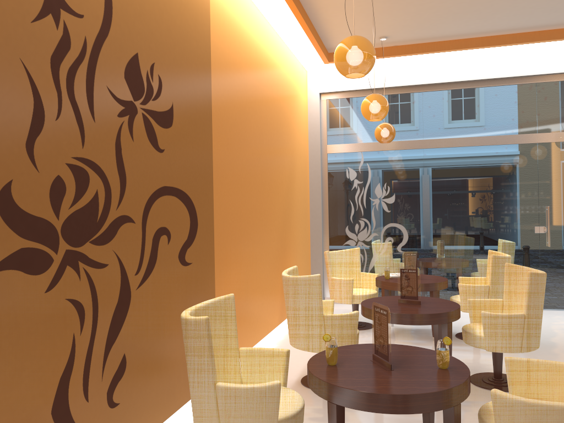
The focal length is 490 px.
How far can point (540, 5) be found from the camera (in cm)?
596

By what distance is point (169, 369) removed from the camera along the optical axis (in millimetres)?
3463

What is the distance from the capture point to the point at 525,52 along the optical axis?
727 cm

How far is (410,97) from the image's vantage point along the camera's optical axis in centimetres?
779

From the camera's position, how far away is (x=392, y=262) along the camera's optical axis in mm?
7867

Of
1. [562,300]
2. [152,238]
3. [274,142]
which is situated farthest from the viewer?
[562,300]

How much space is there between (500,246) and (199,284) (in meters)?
5.30

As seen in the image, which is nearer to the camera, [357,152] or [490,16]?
[490,16]

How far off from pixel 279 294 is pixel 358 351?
3339 mm

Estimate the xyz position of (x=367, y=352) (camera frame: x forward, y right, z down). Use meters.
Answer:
(2.94, 0.51, 0.85)

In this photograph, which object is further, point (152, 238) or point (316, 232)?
point (316, 232)

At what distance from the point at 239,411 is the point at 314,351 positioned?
1.75 meters

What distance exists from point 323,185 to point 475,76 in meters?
2.87

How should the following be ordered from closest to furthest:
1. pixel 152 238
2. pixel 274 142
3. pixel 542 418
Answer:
pixel 542 418
pixel 152 238
pixel 274 142

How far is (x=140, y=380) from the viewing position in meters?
3.09

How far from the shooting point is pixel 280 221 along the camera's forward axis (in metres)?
6.35

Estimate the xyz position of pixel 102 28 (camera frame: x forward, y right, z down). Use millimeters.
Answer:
(2783, -1022, -1044)

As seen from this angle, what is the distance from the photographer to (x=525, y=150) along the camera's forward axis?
7351mm

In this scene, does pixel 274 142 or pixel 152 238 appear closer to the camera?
pixel 152 238

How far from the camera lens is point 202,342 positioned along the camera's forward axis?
8.04 feet

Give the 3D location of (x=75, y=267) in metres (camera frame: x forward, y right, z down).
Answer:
(2.52, -1.07, 0.29)

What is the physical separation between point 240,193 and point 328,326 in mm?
1652

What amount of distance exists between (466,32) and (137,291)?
5.95m
